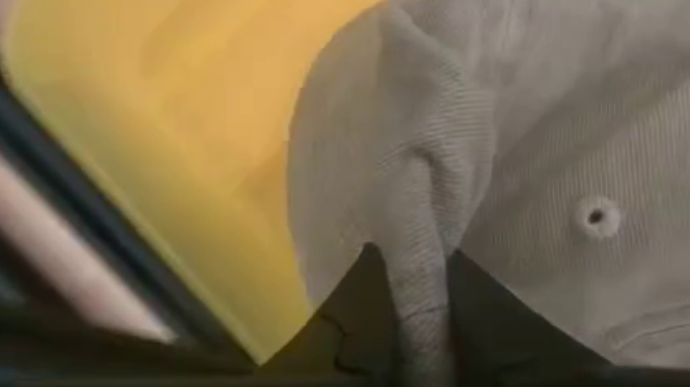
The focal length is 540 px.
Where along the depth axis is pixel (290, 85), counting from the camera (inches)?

8.6

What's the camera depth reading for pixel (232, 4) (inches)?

8.5

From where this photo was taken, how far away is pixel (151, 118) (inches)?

8.9

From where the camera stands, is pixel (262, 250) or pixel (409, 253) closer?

pixel (409, 253)

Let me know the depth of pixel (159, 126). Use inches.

8.9

